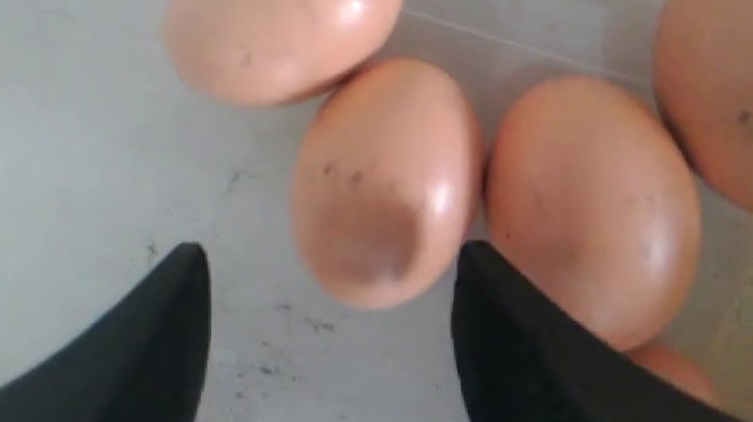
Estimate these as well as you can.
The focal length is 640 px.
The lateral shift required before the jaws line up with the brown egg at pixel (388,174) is 0.012 metres to the right.
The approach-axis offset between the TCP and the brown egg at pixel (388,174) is 0.020 metres.
